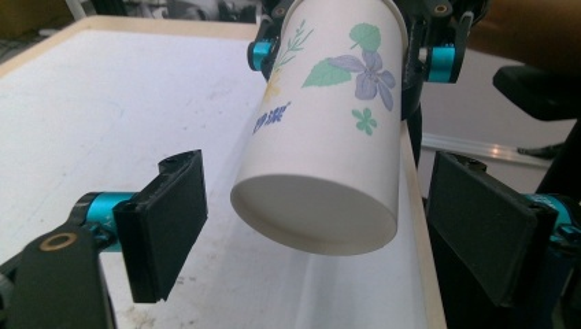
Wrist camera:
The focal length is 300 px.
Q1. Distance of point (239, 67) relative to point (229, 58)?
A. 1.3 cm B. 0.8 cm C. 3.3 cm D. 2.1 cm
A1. C. 3.3 cm

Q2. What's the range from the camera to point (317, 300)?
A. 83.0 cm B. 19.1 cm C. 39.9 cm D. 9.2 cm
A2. B. 19.1 cm

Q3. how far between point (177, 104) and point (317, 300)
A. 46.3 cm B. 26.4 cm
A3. B. 26.4 cm

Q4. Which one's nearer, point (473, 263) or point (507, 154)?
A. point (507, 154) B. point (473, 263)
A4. B. point (473, 263)

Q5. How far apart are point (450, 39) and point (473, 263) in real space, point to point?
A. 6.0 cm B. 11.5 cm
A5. B. 11.5 cm

